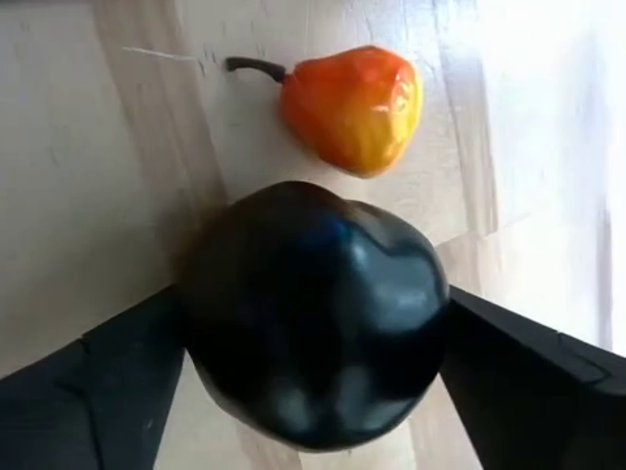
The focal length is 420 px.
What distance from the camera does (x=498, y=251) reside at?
0.172 metres

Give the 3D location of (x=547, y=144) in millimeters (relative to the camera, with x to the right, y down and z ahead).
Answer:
(92, -36, 176)

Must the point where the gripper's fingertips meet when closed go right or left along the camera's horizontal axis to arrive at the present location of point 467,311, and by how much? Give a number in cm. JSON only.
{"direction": "right", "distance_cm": 3.1}

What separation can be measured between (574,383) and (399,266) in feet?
0.107

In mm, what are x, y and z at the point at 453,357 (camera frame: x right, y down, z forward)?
(30, 27, 95)

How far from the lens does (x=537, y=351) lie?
0.072 meters

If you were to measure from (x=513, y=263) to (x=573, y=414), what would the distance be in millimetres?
122

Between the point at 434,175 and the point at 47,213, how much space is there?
117 mm

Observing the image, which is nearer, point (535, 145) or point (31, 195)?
point (31, 195)

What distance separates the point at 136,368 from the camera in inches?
2.79

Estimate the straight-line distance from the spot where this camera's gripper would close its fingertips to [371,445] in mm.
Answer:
75

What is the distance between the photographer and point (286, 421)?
80mm

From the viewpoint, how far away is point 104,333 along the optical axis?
7.3 centimetres

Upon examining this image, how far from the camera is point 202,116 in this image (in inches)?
4.12

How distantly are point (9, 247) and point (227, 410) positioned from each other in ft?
0.195

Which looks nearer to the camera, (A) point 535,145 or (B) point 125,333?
(B) point 125,333

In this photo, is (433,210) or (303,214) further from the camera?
(433,210)

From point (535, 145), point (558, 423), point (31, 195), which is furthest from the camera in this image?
point (535, 145)

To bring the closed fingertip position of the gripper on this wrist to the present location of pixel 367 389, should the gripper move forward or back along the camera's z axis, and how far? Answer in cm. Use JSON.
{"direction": "back", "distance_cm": 2.9}

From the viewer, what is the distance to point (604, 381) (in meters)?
0.063

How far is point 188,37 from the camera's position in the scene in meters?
0.100

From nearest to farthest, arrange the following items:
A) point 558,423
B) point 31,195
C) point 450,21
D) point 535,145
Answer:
1. point 558,423
2. point 31,195
3. point 450,21
4. point 535,145

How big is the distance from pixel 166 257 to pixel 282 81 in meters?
0.054

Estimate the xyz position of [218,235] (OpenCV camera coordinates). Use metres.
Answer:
(-0.020, 0.000, 0.087)

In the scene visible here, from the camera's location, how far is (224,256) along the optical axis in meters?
0.083

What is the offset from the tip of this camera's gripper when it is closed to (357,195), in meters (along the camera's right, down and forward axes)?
(0.013, -0.031, 0.023)

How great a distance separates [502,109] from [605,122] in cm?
6.8
